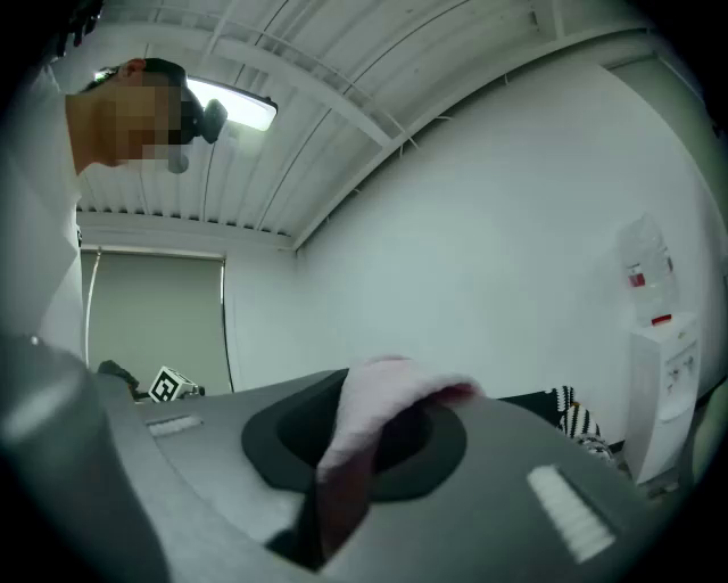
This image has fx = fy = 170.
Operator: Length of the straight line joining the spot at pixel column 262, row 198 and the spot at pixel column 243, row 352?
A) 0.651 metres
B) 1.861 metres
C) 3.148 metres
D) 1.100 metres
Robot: B) 1.861 metres
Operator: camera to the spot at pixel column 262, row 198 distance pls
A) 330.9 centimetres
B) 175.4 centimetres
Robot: B) 175.4 centimetres
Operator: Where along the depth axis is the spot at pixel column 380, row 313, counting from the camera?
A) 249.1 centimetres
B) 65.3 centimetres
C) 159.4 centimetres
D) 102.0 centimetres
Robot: C) 159.4 centimetres
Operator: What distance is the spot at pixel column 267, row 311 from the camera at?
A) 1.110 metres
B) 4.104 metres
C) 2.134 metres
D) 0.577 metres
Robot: C) 2.134 metres
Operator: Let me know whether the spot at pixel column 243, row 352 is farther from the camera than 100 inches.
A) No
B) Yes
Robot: A) No
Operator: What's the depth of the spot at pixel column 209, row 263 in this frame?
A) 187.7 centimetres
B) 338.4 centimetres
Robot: A) 187.7 centimetres
